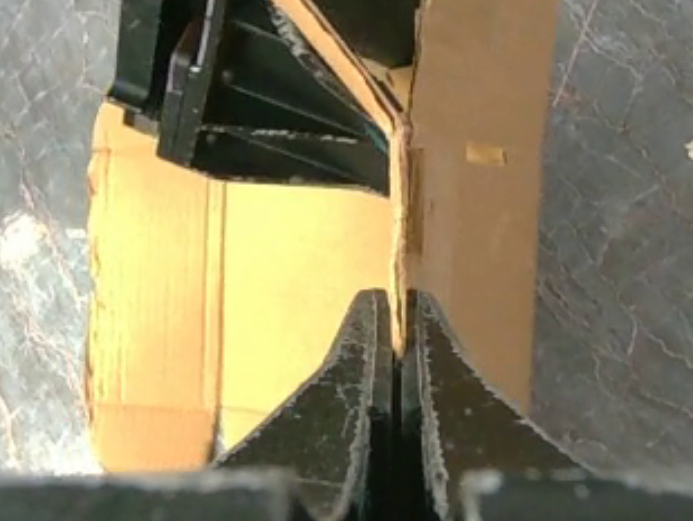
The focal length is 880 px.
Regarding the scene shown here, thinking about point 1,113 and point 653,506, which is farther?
point 1,113

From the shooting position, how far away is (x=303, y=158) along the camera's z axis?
248mm

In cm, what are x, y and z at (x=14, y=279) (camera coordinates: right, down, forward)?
(-15.9, 0.9, 43.4)

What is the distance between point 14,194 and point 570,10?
0.28 meters

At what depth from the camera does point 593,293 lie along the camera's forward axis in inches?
12.27

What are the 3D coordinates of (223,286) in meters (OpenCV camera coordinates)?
(-0.036, 0.007, 0.262)

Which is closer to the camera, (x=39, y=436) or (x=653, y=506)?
(x=653, y=506)

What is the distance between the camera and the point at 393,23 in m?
0.26

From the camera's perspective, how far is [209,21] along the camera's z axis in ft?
0.68

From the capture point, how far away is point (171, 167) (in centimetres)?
25.9

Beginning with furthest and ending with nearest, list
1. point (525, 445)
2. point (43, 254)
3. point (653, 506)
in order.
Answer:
1. point (43, 254)
2. point (525, 445)
3. point (653, 506)

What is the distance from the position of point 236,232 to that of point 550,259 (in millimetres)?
122

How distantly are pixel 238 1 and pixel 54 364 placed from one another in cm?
26.2

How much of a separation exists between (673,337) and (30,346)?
0.29 metres

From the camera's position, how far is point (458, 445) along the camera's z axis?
3.34 inches

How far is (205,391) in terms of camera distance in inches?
10.39

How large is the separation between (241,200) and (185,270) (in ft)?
0.09

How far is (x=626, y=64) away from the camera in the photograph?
1.038 feet

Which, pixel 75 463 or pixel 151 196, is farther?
pixel 75 463

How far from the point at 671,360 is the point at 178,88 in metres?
0.19

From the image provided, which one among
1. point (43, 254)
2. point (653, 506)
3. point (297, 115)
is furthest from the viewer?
point (43, 254)

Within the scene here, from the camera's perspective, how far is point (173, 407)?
0.26m

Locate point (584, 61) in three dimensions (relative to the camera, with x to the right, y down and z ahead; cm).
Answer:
(9.0, -7.5, 32.4)
